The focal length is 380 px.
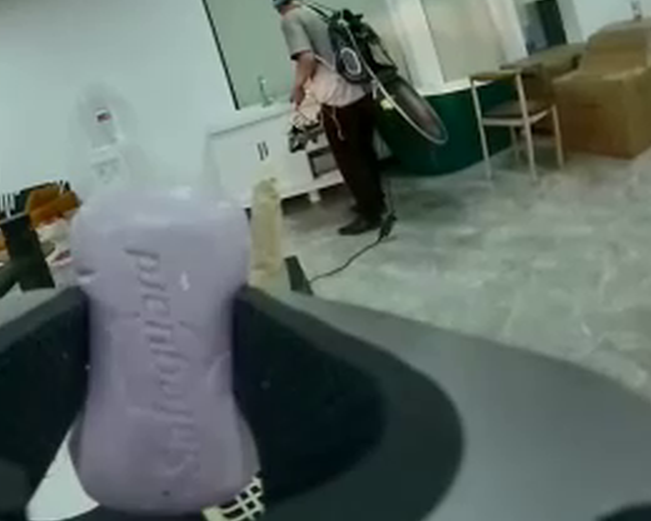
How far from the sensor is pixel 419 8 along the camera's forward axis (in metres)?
2.77

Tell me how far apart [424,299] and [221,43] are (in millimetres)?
2357

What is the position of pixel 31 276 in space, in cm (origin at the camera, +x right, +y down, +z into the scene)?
(-41.2, 5.7, 45.9)

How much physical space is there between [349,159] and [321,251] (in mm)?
534

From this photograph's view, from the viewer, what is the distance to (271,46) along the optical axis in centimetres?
271.2

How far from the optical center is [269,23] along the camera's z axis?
2.63m

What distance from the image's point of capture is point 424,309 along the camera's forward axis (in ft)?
5.38

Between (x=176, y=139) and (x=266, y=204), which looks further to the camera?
(x=176, y=139)

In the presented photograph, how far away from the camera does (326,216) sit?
2.61 metres

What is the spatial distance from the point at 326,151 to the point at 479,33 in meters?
1.88

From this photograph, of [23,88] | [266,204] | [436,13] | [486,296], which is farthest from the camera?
[436,13]

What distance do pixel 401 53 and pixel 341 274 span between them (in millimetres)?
2097

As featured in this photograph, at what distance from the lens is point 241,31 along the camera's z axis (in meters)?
2.60

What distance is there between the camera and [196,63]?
2541 mm

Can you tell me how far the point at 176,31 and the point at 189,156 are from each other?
104.4 cm

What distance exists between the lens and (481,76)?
222.1cm

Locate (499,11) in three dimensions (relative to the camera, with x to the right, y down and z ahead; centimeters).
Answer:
(172.1, -196.7, 300.6)

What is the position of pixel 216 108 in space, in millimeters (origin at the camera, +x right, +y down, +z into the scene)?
(-803, -1157, 2725)

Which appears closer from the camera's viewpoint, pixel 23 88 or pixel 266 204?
pixel 266 204

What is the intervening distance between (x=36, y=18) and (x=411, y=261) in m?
3.31

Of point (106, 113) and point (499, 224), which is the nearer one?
point (499, 224)

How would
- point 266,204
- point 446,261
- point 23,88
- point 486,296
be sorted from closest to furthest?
point 266,204
point 486,296
point 446,261
point 23,88

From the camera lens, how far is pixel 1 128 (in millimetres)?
2334
